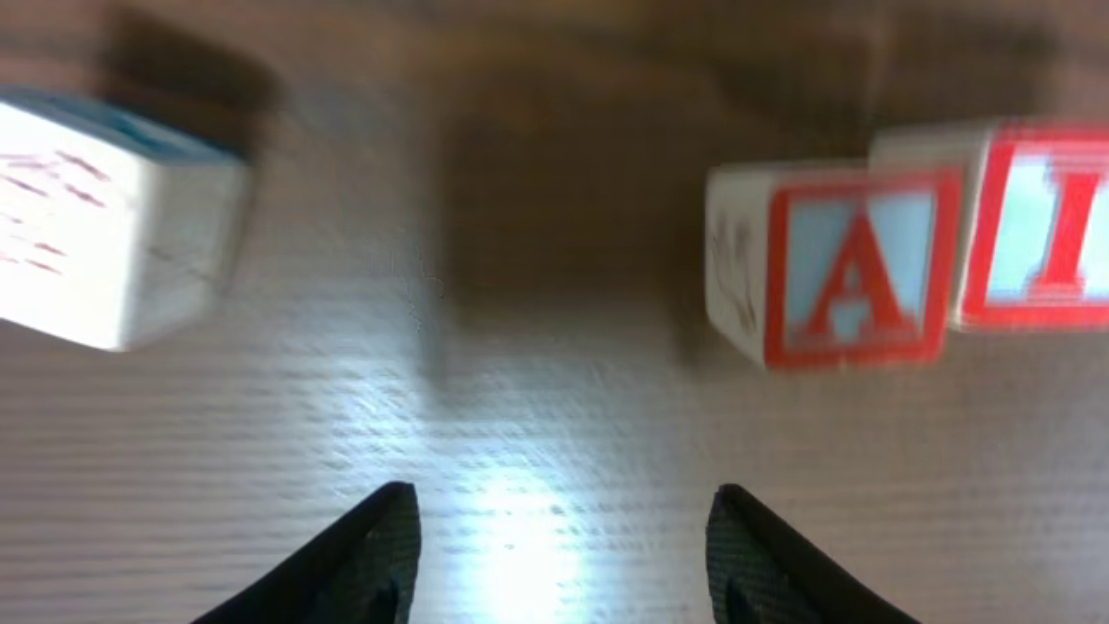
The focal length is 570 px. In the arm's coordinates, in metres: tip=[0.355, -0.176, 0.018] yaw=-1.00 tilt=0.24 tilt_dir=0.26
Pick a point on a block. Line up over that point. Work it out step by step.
Block: pixel (829, 253)
Going straight down, the gripper lands at: (545, 440)
Offset right in the picture ≈ 0.038 m
Offset up in the picture ≈ 0.044 m
Picture right, in the arm's axes = (cos(yaw), sin(yaw)) = (cos(-1.00), sin(-1.00)) = (0.540, -0.841)
Picture up, in the arm's axes = (-sin(yaw), cos(yaw)) = (0.841, 0.540)
Move = offset right * picture right + offset up * picture up = 0.038 * (0.540, -0.841) + 0.044 * (0.841, 0.540) = (0.058, -0.008) m
New position = tip + move = (0.355, -0.176) + (0.058, -0.008) = (0.413, -0.184) m
Length of the move = sqrt(0.058^2 + (-0.008)^2) = 0.059 m
Lined up to begin with (within 0.02 m)? 0.059 >= 0.02, so no
